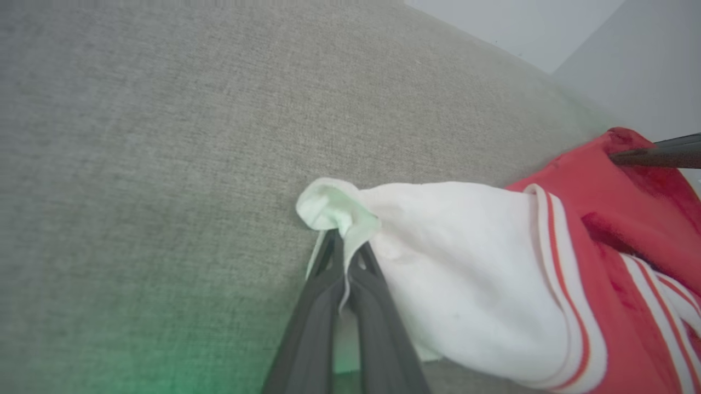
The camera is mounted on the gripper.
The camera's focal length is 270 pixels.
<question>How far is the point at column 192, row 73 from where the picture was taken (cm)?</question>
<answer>11.8 centimetres</answer>
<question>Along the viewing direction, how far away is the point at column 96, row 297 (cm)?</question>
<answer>7.1 centimetres</answer>
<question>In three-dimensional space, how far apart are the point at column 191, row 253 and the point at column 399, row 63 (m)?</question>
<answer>0.158 metres</answer>
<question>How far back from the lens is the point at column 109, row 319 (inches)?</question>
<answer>2.7 inches</answer>
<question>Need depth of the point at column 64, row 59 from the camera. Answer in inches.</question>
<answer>4.0 inches</answer>
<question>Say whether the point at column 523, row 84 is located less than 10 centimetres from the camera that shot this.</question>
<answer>No</answer>
